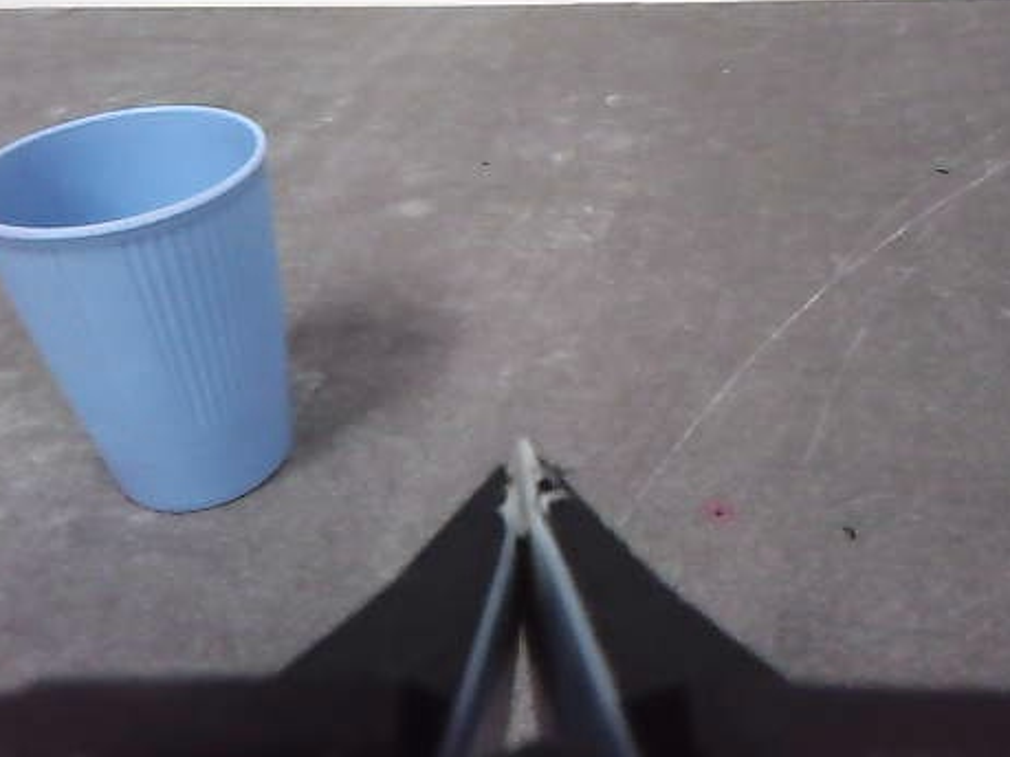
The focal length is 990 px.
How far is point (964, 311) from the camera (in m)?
0.370
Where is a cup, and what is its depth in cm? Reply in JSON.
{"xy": [141, 300], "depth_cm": 25.9}
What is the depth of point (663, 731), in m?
0.065
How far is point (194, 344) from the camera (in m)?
0.275
